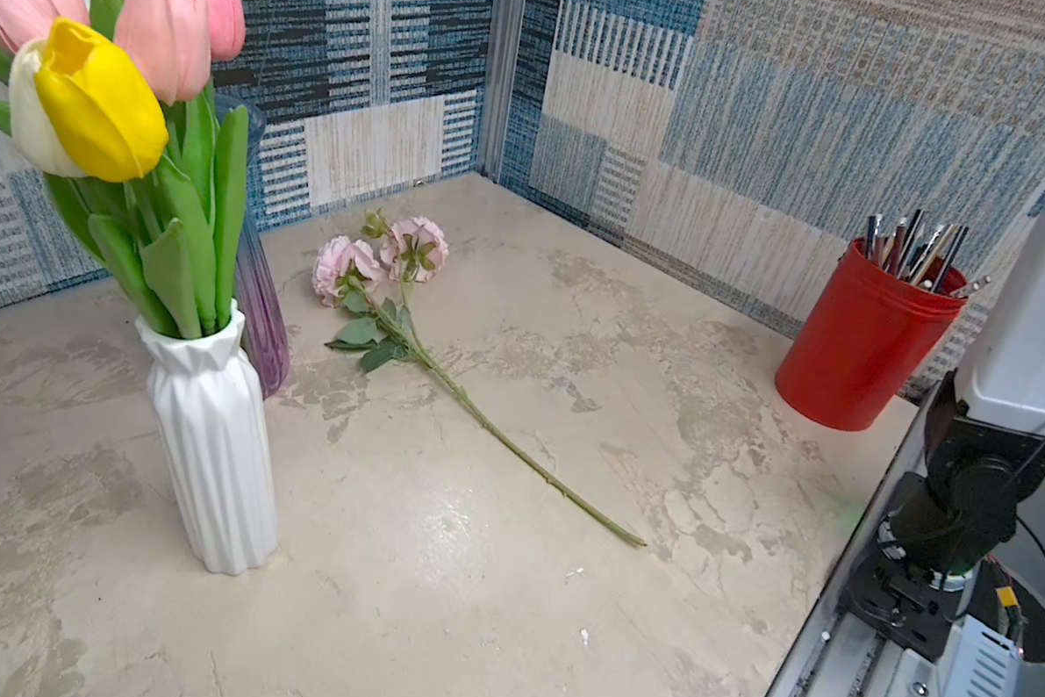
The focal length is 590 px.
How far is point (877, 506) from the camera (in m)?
0.547
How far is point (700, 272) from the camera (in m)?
0.861
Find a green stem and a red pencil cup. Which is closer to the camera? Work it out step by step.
Green stem: at (397, 331), depth ≈ 61.3 cm
Red pencil cup: at (876, 324), depth ≈ 55.0 cm
Compare the depths: 55.0 < 61.3
Closer to the camera: red pencil cup
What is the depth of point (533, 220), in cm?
89.9
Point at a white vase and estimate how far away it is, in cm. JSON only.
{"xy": [203, 383], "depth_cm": 31.2}
